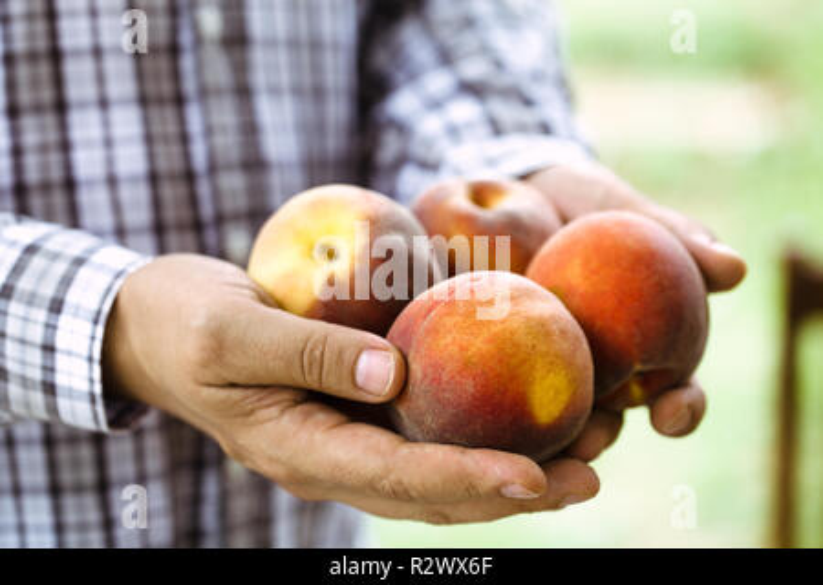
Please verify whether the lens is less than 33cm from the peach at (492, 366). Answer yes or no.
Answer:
no
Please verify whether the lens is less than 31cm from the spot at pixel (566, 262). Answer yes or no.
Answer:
no
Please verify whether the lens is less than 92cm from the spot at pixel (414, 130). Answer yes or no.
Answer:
yes
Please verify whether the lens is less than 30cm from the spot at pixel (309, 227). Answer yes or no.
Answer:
no
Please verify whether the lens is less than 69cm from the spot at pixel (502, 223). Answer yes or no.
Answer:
yes
